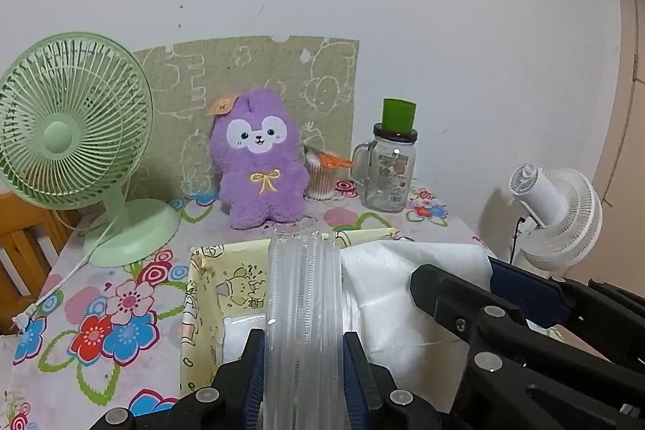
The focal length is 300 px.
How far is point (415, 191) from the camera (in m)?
0.563
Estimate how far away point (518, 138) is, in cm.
61.2
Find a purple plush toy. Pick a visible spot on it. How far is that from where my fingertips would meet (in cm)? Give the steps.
Where the fingertips would meet: pixel (299, 338), depth ≈ 13.1 cm
Purple plush toy: pixel (254, 143), depth ≈ 41.3 cm
Ahead = object depth - fingertip depth = 41.3 - 13.1 = 28.2 cm
Right of the fingertips ≈ -6.6 cm
Down from the fingertips ≈ -20.4 cm
Distance = sqrt(ahead^2 + right^2 + down^2) = sqrt(28.2^2 + (-6.6)^2 + (-20.4)^2) = 35.4 cm
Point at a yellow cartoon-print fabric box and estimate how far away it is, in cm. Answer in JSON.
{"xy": [227, 277], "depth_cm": 27.1}
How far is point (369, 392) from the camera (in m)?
0.073
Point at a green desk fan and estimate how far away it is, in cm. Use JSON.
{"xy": [71, 108], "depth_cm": 21.0}
